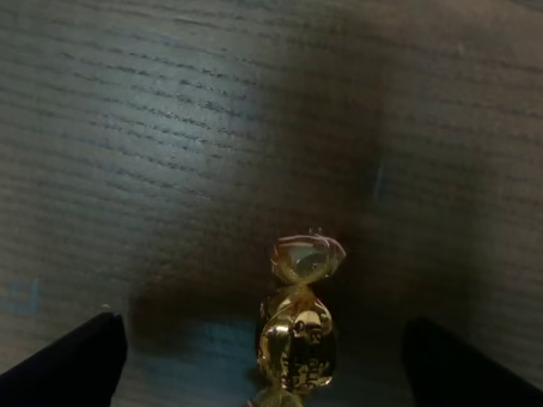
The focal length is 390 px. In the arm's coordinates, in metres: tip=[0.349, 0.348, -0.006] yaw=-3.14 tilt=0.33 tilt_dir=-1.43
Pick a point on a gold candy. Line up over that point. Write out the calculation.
Gold candy: pixel (298, 325)
Spot straight below the gripper: (274, 315)
Error right in the picture: about 0.006 m
Error up in the picture: about 0.002 m
Picture right, in the arm's axes = (cos(yaw), sin(yaw)) = (cos(-3.14), sin(-3.14)) = (-1.000, -0.002)
Picture up, in the arm's axes = (-sin(yaw), cos(yaw)) = (0.002, -1.000)
Move = error right * picture right + error up * picture up = 0.006 * (-1.000, -0.002) + 0.002 * (0.002, -1.000) = (-0.006, -0.002) m
Goal = tip + move = (0.349, 0.348) + (-0.006, -0.002) = (0.343, 0.346) m
Length of the move = sqrt((-0.006)^2 + (-0.002)^2) = 0.006 m
Lined up already (within 0.02 m)? 0.006 < 0.02, so yes
